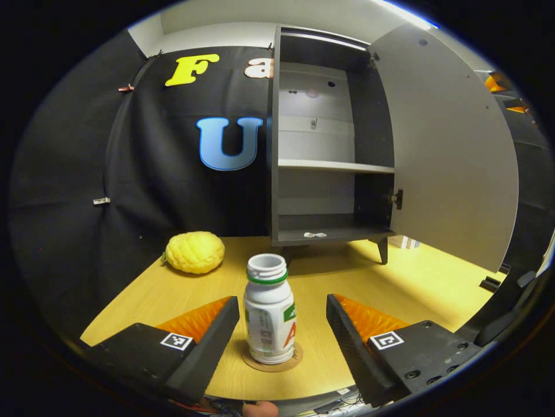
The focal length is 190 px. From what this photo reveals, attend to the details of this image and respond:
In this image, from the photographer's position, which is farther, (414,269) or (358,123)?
(358,123)

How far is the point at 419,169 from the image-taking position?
0.36m

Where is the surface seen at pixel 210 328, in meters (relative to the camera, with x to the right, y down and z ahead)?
(-0.045, 0.089, 0.092)

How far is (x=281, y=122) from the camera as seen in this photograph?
64.6 cm

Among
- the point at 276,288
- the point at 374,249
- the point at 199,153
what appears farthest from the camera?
the point at 199,153

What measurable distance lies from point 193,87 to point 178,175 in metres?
0.54

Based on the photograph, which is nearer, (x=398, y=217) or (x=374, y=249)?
(x=398, y=217)

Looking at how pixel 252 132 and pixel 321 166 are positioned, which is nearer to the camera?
pixel 321 166

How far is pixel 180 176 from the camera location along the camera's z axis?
766mm

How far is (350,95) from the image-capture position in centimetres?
65.6

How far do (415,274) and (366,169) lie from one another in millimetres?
396

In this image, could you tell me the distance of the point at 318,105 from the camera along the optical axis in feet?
2.19

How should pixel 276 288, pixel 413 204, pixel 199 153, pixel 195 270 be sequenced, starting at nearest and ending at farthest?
1. pixel 276 288
2. pixel 413 204
3. pixel 195 270
4. pixel 199 153

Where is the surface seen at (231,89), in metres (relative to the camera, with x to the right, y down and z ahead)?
(-0.238, -0.690, 0.742)

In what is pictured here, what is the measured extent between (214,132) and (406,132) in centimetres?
76.9

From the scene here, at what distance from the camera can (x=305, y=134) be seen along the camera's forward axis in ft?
2.19

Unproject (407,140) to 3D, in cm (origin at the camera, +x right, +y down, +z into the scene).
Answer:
(35.5, -21.3, 38.2)

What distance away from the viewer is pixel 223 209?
2.728 feet

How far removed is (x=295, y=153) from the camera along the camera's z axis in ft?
2.23

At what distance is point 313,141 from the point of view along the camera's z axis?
0.68 metres

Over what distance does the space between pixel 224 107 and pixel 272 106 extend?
53.0 cm

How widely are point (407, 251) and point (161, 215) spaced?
1.13 m

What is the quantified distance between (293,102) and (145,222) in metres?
0.93
